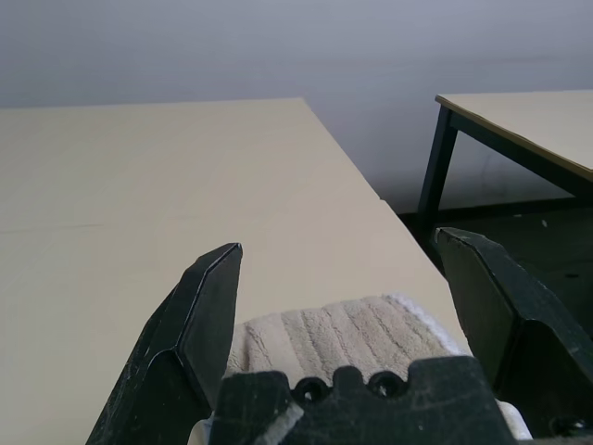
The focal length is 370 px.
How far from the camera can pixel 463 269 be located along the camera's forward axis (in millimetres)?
106

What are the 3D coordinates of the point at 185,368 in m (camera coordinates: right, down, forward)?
(-0.023, 0.032, 0.079)

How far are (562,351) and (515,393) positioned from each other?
0.067 feet

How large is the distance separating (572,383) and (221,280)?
0.273 feet

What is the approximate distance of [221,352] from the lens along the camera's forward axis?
10.1 centimetres

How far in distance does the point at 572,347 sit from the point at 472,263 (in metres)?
0.035

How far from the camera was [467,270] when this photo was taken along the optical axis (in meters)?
0.103

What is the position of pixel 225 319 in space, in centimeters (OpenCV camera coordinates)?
(-1.9, 2.8, 10.6)

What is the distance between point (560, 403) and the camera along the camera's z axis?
7.0 centimetres

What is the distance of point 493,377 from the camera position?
87mm

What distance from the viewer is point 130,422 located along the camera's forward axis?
0.212ft

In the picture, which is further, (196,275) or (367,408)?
(196,275)

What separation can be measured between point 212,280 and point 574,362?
0.268 feet

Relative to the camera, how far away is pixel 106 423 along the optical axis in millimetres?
64

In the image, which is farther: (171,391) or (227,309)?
(227,309)

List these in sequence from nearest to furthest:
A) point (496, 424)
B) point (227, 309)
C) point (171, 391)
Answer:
1. point (496, 424)
2. point (171, 391)
3. point (227, 309)

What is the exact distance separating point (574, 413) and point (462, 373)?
0.084 ft

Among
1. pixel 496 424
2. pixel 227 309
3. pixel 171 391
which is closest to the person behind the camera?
pixel 496 424

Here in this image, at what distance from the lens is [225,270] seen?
0.361 ft

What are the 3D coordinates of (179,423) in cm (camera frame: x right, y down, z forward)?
(-2.5, 4.4, 7.9)

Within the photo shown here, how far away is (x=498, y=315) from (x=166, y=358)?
76mm

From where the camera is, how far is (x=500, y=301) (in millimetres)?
84

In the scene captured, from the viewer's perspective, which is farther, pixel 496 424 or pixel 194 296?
pixel 194 296
